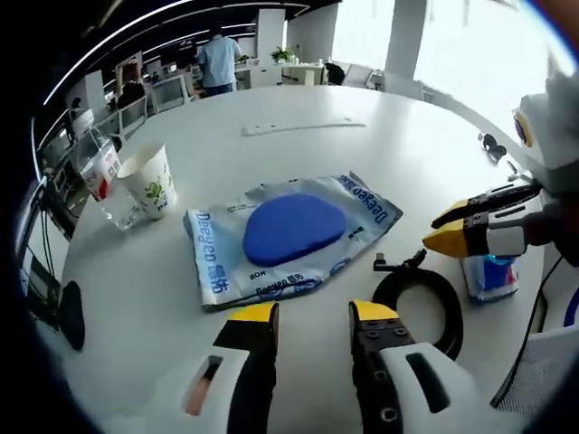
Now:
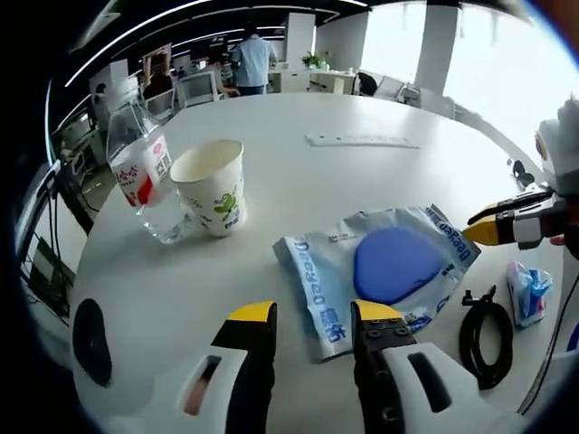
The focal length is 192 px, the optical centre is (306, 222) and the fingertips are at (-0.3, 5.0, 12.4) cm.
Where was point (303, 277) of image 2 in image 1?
[195, 238]
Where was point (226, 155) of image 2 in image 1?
[150, 154]
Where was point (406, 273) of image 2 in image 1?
[301, 236]
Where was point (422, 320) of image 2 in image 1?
[313, 282]
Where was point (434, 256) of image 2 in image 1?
[339, 219]
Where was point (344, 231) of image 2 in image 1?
[243, 202]
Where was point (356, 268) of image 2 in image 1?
[247, 232]
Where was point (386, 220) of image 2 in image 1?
[288, 189]
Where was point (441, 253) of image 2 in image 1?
[349, 217]
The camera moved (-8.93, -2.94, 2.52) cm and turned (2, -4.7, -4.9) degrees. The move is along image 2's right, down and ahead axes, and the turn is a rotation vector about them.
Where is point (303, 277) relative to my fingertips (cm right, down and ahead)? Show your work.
Match in image 1: (195, 238)
Lens distortion: too large to triangulate
Estimated depth ~ 14.1 cm
Right of the camera = (x - centre x) * depth / focal length = (303 - 306) * 14.1 / 192 = -0.2 cm
Down from the camera = (y - centre y) * depth / focal length = (277 - 222) * 14.1 / 192 = 4.0 cm
Offset = (right, down, depth) - fingertips = (-0.2, 4.0, 14.1) - (-0.3, 5.0, 12.4) = (0.1, -1.0, 1.7) cm
Between the fingers? no
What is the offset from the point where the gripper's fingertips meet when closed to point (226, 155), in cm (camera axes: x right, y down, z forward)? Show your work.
Match in image 1: (150, 154)
Lens distortion: too large to triangulate
Estimated depth ~ 17.2 cm
Right of the camera ~ -8.1 cm
Down from the camera ~ -6.8 cm
Offset = (right, down, depth) - fingertips = (-8.1, -6.8, 17.2) - (-0.3, 5.0, 12.4) = (-7.8, -11.8, 4.8) cm
Between the fingers? no
